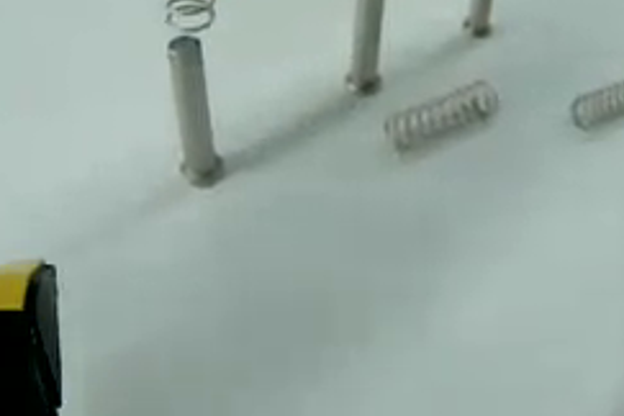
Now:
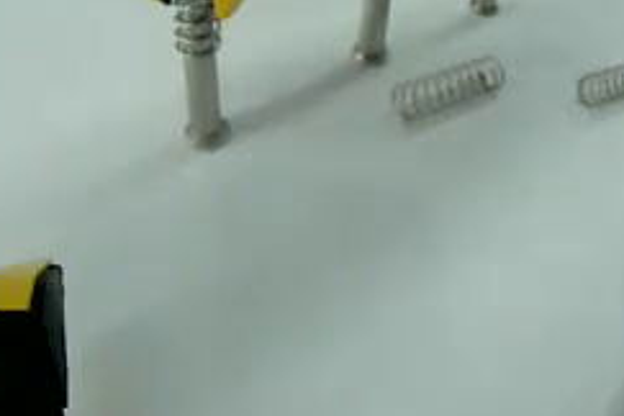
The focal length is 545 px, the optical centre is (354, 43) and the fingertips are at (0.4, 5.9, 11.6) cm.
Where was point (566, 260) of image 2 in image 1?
[560, 284]
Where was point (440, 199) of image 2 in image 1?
[434, 228]
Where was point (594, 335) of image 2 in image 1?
[590, 355]
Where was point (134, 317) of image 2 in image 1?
[133, 348]
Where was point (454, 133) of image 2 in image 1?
[449, 162]
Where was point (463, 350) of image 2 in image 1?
[459, 376]
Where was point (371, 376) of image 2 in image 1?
[367, 402]
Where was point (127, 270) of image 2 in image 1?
[124, 305]
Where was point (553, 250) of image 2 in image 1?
[547, 274]
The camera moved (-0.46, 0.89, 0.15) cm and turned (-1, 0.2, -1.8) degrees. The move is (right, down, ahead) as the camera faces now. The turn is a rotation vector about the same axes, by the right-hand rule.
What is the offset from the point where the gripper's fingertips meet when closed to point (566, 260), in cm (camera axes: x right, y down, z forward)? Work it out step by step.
Same point in image 1: (560, 284)
Lens distortion: too large to triangulate
Depth by eye: about 16.6 cm
Right of the camera: about 7.2 cm
Down from the camera: about 7.5 cm
From the fingertips = (right, down, depth) - fingertips = (7.2, 7.5, 16.6) - (0.4, 5.9, 11.6) = (6.8, 1.6, 5.0) cm
Between the fingers? no
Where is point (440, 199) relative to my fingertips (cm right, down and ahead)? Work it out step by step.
Same point in image 1: (434, 228)
Lens distortion: too large to triangulate
Depth by eye: about 18.8 cm
Right of the camera: about 3.1 cm
Down from the camera: about 5.6 cm
From the fingertips = (right, down, depth) - fingertips = (3.1, 5.6, 18.8) - (0.4, 5.9, 11.6) = (2.7, -0.3, 7.2) cm
Between the fingers? no
